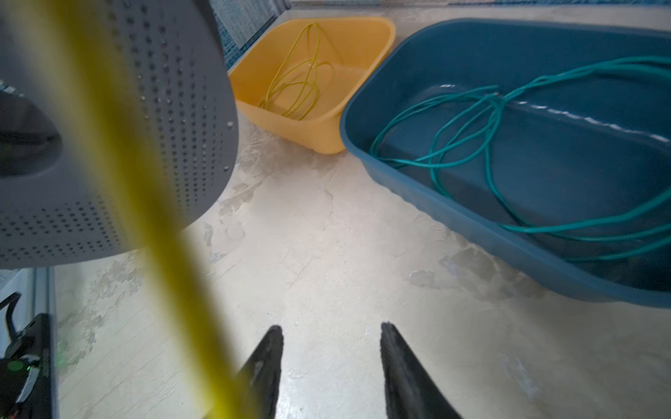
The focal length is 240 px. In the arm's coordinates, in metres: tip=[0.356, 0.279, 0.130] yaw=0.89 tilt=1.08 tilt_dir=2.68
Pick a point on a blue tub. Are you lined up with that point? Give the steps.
Blue tub: pixel (581, 146)
Where the gripper would land if it went straight down: (382, 354)
Offset right in the image ≈ 0.181 m
Offset up in the image ≈ 0.135 m
Image right, in the arm's axes = (cos(yaw), sin(yaw)) = (cos(0.89), sin(0.89)) = (0.629, 0.777)
Image up, in the arm's axes = (-sin(yaw), cos(yaw)) = (-0.777, 0.629)
Move = offset right × image right + offset up × image up = 0.181 × (0.629, 0.777) + 0.135 × (-0.777, 0.629) = (0.009, 0.226) m
Goal = tip + move = (0.356, 0.279) + (0.009, 0.226) = (0.365, 0.505) m
Length of the move = √(0.009² + 0.226²) = 0.226 m
Lined up (within 0.02 m)? 0.226 ≥ 0.02, so no
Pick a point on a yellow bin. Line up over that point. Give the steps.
Yellow bin: pixel (357, 39)
Where the gripper would land if it went straight down: (382, 354)
Offset right in the image ≈ 0.018 m, ignoring height (the point only appears left of the landing spot because of the viewpoint)
Offset up in the image ≈ 0.335 m
Image right, in the arm's axes = (cos(yaw), sin(yaw)) = (cos(0.89), sin(0.89)) = (0.629, 0.777)
Image up, in the arm's axes = (-sin(yaw), cos(yaw)) = (-0.777, 0.629)
Move = offset right × image right + offset up × image up = 0.018 × (0.629, 0.777) + 0.335 × (-0.777, 0.629) = (-0.249, 0.225) m
Goal = tip + move = (0.356, 0.279) + (-0.249, 0.225) = (0.107, 0.504) m
Length of the move = √((-0.249)² + 0.225²) = 0.336 m
Already lined up (within 0.02 m)? 0.336 ≥ 0.02, so no
